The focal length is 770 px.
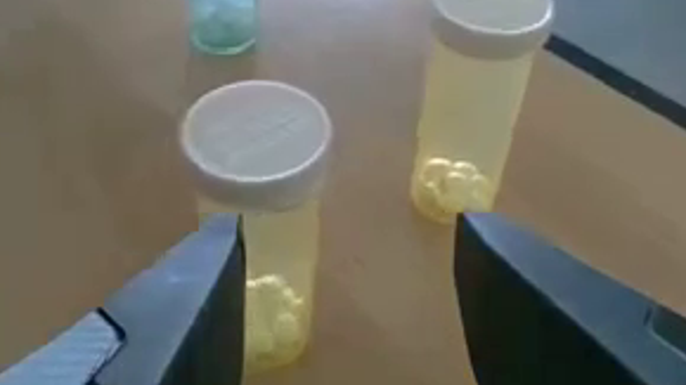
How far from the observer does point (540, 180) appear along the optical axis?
22.5cm

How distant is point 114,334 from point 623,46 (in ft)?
6.794

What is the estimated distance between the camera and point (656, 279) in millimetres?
202

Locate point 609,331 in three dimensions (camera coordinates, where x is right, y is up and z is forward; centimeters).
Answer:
(2.4, -1.3, 7.4)

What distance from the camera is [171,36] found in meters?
0.261

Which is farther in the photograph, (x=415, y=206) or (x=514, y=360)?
(x=415, y=206)

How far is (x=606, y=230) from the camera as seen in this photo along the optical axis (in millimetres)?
212

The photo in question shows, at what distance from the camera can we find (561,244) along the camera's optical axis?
8.18 inches

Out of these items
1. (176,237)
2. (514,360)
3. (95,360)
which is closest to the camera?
(95,360)

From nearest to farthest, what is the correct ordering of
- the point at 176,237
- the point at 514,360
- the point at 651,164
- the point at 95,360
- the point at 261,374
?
the point at 95,360 → the point at 514,360 → the point at 261,374 → the point at 176,237 → the point at 651,164

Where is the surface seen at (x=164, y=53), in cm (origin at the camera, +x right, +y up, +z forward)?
(-6.1, 4.8, 25.5)

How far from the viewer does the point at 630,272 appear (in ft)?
0.667

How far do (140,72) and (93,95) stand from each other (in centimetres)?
1.9

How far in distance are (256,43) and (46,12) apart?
7.9 cm

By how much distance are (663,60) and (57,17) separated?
1.916 meters

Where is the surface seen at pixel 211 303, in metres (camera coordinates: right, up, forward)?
(-0.013, -0.011, 0.077)

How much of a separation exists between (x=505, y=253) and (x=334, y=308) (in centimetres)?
10.2

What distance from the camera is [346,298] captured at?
19.1 centimetres

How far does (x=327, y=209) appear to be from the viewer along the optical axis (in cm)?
21.0

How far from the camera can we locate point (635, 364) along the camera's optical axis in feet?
0.224

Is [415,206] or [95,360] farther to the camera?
[415,206]

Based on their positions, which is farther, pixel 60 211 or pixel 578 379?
pixel 60 211
